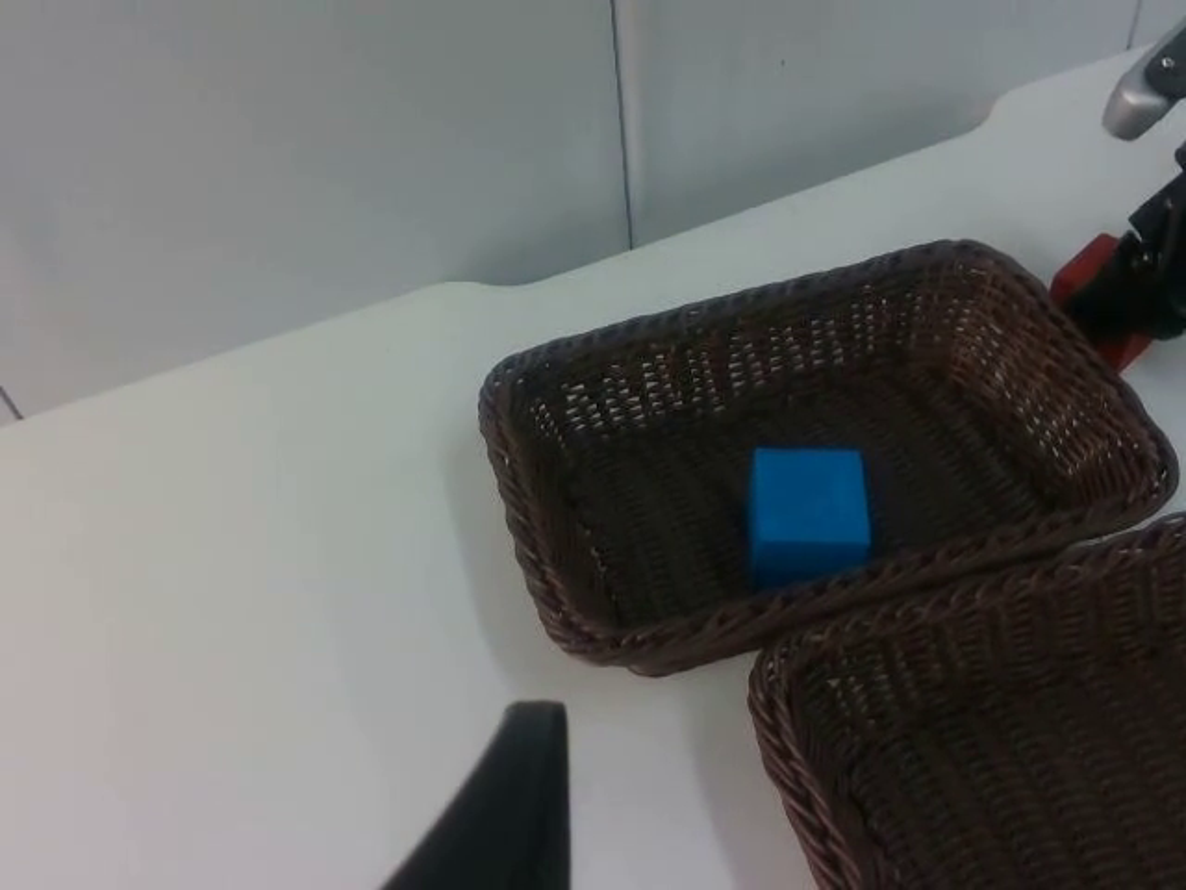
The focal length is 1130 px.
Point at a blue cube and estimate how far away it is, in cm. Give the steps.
Position in the image: (808, 505)
Edge pixels: (749, 519), (868, 519)
Apparent size = 868 - 749 = 119 px
Real size ≈ 5.2 cm
Distance from the camera = focal length · real size / apparent size = 1130 · 5.2 / 119 = 49.4 cm
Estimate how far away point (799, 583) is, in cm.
48.2
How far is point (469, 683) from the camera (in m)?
0.54
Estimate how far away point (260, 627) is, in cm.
56.8
